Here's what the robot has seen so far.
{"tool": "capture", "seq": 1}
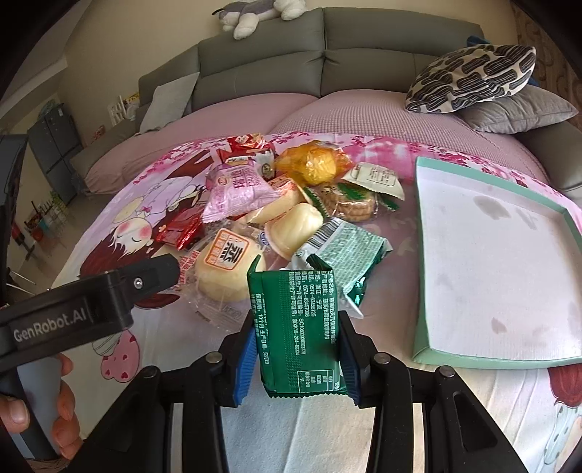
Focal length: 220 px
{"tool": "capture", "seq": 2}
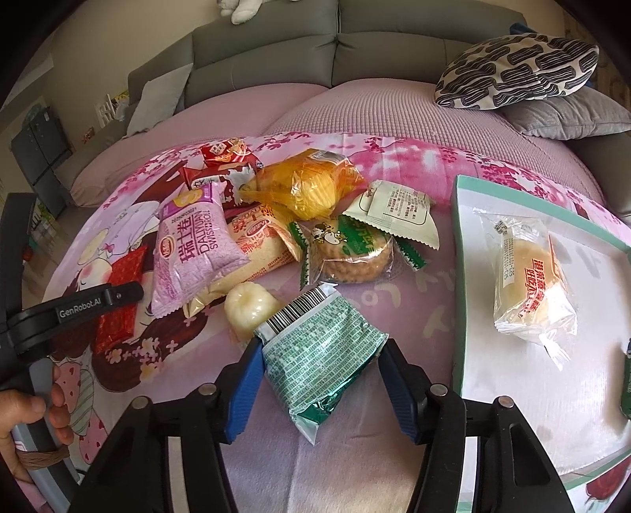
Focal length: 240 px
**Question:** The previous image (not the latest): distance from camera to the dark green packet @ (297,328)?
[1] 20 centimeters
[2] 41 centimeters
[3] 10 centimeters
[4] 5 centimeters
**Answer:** 3

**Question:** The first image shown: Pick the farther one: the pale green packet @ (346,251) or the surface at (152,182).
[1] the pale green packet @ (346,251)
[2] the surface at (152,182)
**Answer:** 2

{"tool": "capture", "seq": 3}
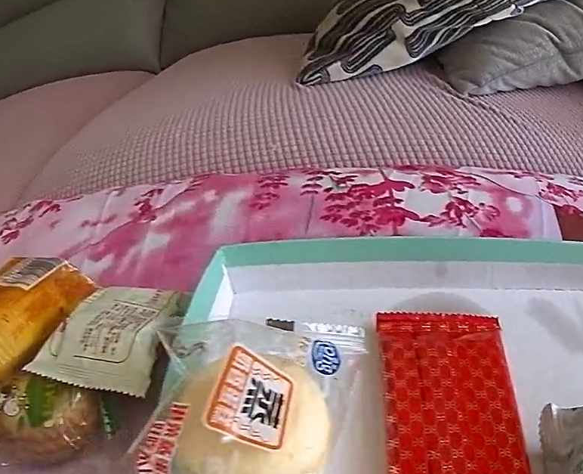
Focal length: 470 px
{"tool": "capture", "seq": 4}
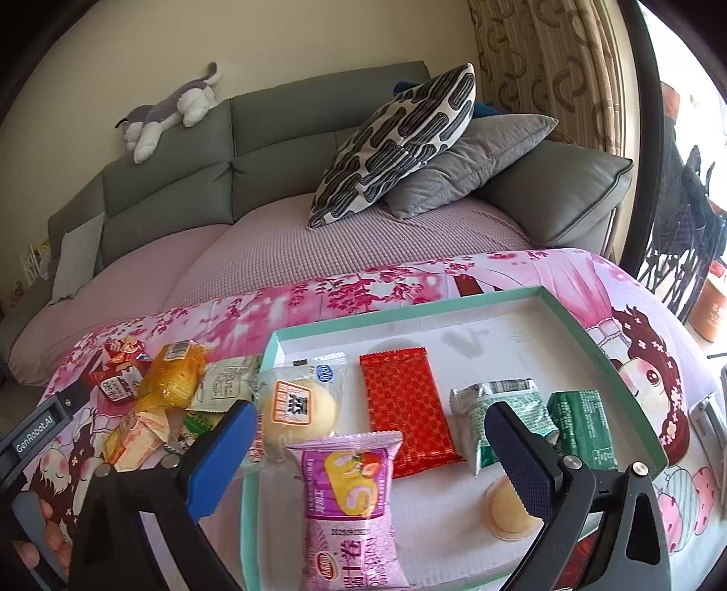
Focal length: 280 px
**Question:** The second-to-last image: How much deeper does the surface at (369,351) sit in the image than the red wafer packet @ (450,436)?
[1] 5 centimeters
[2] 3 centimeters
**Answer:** 1

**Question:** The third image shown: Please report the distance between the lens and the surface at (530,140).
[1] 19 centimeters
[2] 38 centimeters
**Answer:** 2

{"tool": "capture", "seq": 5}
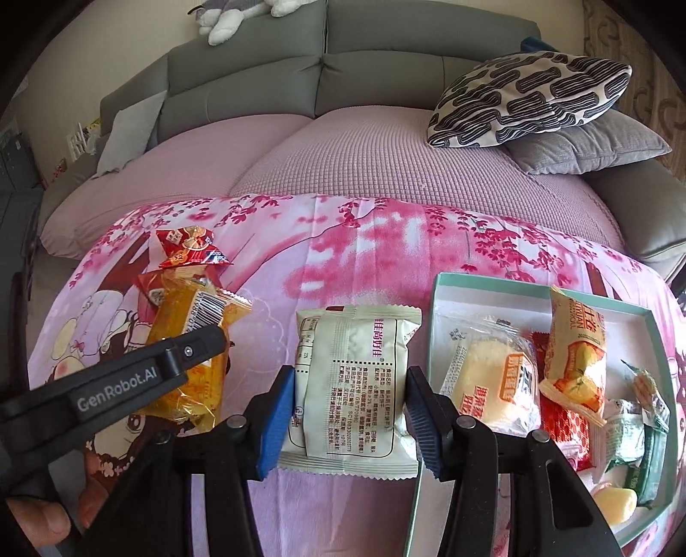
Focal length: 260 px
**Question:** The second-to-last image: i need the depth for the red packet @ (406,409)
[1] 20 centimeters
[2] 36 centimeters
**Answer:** 1

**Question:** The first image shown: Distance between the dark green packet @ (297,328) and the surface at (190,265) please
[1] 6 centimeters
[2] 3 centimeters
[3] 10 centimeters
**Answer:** 3

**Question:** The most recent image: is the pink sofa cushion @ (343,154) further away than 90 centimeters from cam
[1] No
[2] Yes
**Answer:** 1

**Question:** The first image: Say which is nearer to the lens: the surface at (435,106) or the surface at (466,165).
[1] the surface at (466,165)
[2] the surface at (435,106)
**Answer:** 1

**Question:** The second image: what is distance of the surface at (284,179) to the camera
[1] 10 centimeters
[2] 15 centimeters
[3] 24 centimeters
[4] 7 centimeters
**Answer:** 2

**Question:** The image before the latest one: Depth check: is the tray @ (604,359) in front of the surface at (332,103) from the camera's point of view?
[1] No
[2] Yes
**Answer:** 2

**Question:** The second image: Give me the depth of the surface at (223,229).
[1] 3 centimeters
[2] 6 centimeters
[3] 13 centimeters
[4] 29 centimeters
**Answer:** 3

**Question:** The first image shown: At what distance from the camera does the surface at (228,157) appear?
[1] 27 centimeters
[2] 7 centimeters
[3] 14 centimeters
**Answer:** 1

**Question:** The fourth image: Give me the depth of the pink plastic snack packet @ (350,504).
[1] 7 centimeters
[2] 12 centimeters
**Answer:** 2

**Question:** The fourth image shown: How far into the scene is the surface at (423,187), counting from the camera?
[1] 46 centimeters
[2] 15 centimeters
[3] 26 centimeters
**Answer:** 1

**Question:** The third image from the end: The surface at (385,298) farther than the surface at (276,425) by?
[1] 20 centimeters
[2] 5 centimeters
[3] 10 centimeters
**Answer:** 3

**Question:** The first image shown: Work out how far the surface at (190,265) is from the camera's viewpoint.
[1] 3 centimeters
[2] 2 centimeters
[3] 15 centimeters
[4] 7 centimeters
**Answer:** 3

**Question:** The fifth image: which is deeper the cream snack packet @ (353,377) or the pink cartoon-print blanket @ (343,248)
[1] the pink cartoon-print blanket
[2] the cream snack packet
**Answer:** 1

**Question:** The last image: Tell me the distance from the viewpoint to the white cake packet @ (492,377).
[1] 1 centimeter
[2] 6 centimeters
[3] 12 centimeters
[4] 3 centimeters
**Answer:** 3

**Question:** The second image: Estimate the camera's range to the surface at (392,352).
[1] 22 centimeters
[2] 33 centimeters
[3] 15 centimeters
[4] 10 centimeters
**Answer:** 4

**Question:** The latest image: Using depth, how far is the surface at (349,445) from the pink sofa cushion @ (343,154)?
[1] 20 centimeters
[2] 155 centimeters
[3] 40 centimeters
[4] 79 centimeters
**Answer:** 3

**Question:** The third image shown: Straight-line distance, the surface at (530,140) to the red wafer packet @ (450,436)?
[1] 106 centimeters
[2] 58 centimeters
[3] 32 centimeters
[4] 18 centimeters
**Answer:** 3

